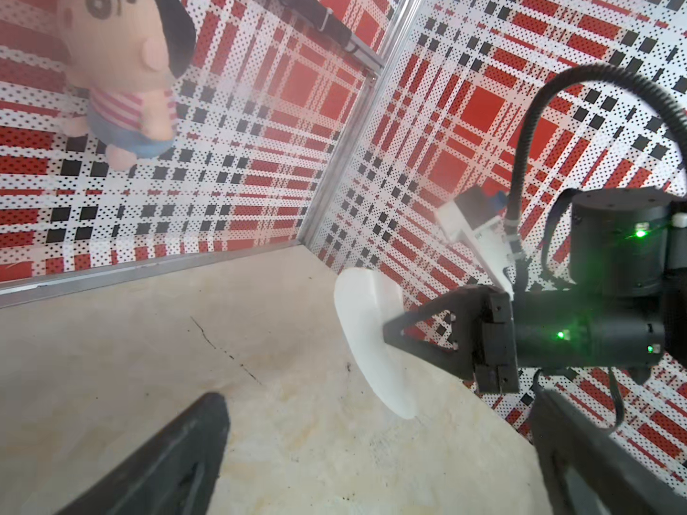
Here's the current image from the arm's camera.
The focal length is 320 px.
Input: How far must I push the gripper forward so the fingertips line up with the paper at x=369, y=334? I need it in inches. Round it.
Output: 5
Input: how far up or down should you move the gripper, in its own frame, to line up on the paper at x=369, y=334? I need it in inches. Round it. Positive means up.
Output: -4
